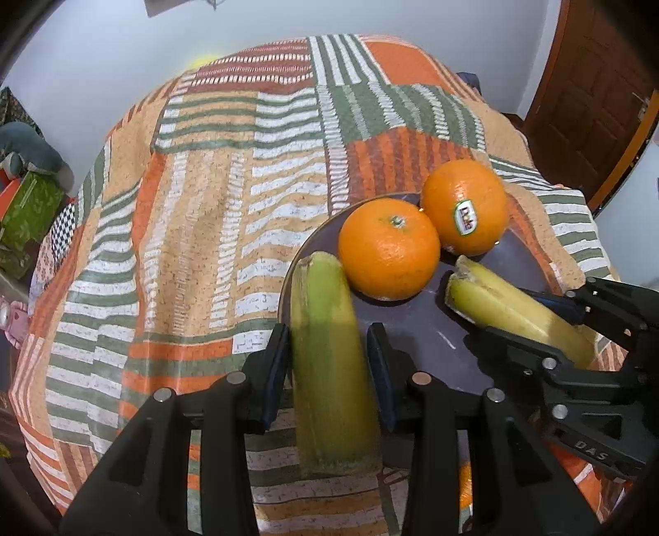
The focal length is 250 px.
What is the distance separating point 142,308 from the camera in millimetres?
152

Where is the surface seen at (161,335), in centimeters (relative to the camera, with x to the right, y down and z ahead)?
(-11.5, 4.7, 14.0)

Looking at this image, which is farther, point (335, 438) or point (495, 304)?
point (495, 304)

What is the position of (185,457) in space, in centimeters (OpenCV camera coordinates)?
(-4.5, 5.9, 5.2)

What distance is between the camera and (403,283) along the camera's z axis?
0.441 feet

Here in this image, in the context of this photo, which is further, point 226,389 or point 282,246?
point 282,246

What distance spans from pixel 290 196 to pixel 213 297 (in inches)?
3.91

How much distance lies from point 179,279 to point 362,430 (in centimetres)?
15.7

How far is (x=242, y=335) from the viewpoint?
14.4 cm

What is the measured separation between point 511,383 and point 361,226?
140 mm

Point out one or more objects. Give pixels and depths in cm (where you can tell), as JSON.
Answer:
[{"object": "Dole sticker", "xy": [466, 206], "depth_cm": 13.3}, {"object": "dark purple plate", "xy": [416, 330], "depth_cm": 14.9}, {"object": "wooden door", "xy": [593, 95]}]

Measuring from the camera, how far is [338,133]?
0.242m

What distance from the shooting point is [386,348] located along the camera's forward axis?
9.5 centimetres

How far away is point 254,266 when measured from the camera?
0.166 metres

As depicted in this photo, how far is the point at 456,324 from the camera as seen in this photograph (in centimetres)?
14.9

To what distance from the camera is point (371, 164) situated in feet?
0.681

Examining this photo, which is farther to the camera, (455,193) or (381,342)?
(455,193)

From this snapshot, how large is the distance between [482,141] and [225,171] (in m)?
0.311
